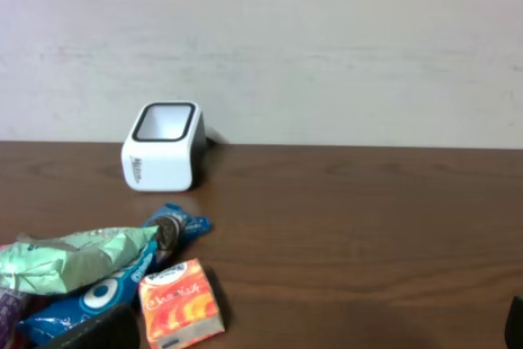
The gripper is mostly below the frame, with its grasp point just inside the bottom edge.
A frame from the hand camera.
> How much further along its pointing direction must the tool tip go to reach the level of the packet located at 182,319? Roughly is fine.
13 centimeters
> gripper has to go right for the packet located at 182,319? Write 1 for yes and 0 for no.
0
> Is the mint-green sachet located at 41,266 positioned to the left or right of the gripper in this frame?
Left
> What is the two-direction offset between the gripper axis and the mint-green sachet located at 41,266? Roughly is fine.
Left: 19 centimeters, down: 7 centimeters
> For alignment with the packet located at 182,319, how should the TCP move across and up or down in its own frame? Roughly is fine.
Left: 10 centimeters, down: 12 centimeters
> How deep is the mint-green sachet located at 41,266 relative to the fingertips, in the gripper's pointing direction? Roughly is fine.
13 centimeters
